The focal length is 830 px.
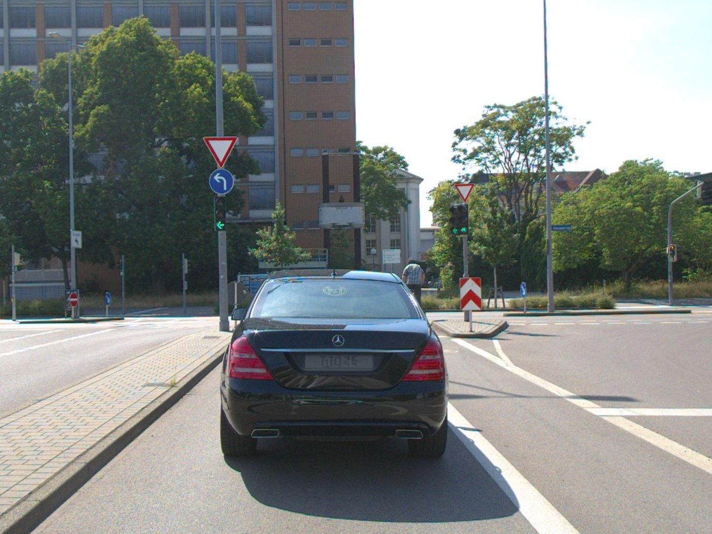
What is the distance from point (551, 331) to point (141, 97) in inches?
1710

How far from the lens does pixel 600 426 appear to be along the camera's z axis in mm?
8473

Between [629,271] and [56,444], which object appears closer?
[56,444]

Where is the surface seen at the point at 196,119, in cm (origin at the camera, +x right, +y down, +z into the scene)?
(-1115, -978, 5786)

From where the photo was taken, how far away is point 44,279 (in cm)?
7220

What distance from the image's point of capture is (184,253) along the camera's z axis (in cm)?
5941

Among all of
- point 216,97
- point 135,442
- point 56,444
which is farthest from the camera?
point 216,97

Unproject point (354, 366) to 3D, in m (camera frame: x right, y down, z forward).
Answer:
(-0.01, 0.68, 5.94)

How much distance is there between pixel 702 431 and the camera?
8205 millimetres

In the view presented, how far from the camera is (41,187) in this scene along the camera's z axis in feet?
182

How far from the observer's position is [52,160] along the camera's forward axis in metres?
56.4

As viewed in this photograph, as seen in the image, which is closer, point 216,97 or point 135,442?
point 135,442

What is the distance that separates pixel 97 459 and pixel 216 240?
5469 cm

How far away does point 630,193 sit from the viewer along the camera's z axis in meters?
50.8

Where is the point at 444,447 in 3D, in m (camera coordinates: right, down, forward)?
(0.71, 1.38, 6.70)

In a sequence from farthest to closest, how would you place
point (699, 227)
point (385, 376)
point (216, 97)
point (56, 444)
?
point (216, 97) → point (699, 227) → point (56, 444) → point (385, 376)

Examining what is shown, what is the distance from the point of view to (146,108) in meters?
58.1

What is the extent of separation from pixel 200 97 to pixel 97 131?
25.2 feet

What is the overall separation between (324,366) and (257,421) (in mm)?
601

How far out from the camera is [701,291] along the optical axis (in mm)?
51230

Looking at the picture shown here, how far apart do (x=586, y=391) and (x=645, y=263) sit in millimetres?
52372

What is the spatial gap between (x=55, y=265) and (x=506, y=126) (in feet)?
134

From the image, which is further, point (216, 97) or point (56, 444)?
point (216, 97)
